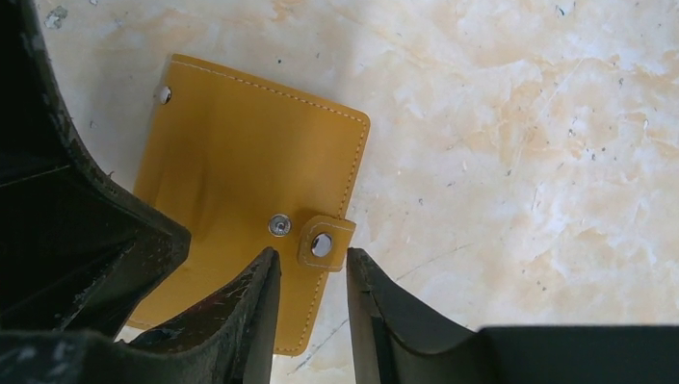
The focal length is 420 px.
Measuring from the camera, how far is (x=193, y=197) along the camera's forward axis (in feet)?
0.509

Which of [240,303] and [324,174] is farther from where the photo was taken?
[324,174]

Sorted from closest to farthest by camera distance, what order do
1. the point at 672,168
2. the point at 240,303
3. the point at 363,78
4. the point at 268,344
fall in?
1. the point at 240,303
2. the point at 268,344
3. the point at 363,78
4. the point at 672,168

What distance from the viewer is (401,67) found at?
190 mm

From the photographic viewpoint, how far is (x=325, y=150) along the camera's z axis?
0.164 metres

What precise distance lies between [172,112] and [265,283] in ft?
0.254

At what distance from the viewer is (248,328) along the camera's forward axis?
0.290ft

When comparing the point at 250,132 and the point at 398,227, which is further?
the point at 398,227

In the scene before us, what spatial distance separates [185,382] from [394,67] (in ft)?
0.548

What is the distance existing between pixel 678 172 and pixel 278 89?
24.2cm

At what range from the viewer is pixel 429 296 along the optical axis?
0.681ft

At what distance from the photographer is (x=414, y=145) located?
0.196m

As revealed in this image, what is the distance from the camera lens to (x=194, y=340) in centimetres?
6.9

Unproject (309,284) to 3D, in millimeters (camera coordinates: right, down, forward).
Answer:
(-12, 38, 170)

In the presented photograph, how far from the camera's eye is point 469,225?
210mm

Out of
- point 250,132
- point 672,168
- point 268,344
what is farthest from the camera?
point 672,168

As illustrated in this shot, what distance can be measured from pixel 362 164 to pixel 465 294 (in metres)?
0.088

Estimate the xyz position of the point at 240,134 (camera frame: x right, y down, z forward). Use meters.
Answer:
(-0.037, -0.022, 0.155)

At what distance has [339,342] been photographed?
19.5 centimetres

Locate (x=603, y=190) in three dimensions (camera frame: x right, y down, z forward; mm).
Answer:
(146, -1, 233)

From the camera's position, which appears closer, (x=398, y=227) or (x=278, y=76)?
(x=278, y=76)

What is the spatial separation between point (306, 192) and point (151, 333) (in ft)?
0.316

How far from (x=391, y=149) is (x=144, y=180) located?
105 millimetres
